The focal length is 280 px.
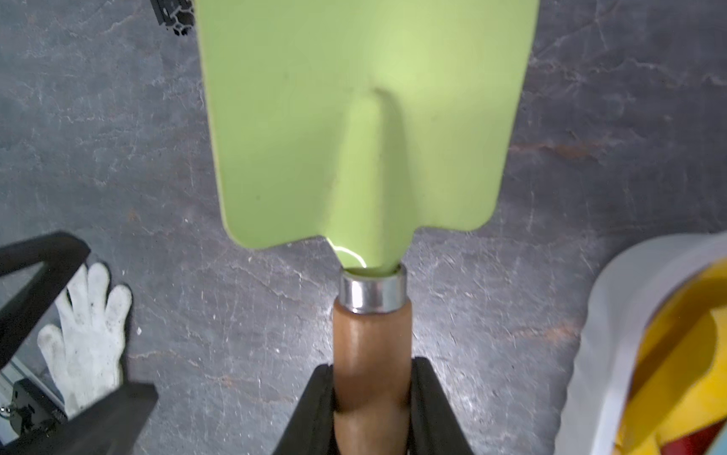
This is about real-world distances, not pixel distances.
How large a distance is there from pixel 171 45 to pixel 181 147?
85mm

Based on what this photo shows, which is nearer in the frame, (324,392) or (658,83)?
(324,392)

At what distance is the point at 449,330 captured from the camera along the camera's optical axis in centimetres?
19.1

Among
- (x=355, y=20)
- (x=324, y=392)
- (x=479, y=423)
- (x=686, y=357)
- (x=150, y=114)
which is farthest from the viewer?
(x=150, y=114)

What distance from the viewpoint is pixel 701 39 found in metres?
0.14

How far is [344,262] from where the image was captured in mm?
73

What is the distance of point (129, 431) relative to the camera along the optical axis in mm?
112

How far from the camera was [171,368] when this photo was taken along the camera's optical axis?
0.949 ft

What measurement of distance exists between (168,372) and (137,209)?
0.512ft

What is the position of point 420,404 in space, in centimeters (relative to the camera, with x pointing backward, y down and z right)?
(-7.8, 4.5, 1.6)

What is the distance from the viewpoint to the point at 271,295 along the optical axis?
9.44 inches

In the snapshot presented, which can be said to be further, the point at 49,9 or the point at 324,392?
the point at 49,9

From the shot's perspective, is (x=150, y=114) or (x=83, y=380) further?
(x=83, y=380)

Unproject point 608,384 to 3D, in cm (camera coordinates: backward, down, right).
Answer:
(-10.6, 5.5, 9.3)

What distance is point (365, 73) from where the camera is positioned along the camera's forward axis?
0.198 ft

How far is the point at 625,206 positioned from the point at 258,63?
19.2 cm

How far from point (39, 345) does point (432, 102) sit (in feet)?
1.70

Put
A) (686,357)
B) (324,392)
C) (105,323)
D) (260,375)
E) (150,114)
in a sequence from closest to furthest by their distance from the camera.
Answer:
1. (324,392)
2. (686,357)
3. (260,375)
4. (150,114)
5. (105,323)

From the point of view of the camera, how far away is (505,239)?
17.4cm

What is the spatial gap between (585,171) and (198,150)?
0.959 ft

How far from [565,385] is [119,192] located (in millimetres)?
413

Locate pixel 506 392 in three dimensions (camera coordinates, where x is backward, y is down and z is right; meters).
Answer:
(-0.181, 0.099, 0.092)

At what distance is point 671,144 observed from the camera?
143 mm
